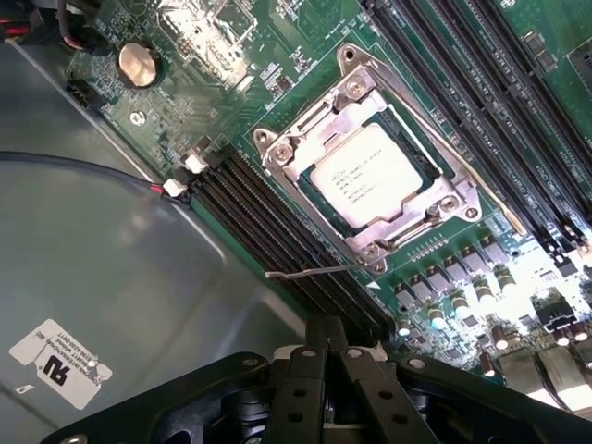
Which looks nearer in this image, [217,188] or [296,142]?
[296,142]

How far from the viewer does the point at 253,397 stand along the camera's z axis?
9.9cm

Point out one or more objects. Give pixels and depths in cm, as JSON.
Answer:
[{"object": "cpu", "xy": [367, 176], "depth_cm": 17.3}, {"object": "round coin battery", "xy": [140, 63], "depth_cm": 17.6}, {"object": "thin metal lever", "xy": [314, 272], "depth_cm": 21.3}]

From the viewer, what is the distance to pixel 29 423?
0.357ft

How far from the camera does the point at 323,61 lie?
0.162 meters

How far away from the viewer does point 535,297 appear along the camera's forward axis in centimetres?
19.1

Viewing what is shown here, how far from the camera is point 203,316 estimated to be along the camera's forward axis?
0.181 metres

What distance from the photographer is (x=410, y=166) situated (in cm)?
16.7

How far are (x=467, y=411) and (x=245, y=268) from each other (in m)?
0.155

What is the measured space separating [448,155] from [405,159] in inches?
0.78

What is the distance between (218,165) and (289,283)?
3.33 inches

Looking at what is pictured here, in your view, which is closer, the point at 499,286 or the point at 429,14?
the point at 429,14

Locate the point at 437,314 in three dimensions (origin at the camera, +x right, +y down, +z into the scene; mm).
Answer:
(80, 50, 204)

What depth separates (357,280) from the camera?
0.212m

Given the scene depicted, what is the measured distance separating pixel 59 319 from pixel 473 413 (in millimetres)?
136

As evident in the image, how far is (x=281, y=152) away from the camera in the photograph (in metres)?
0.180

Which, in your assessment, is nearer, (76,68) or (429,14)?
(429,14)

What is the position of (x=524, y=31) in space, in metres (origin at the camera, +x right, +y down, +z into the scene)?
(0.090, -0.076, 0.141)
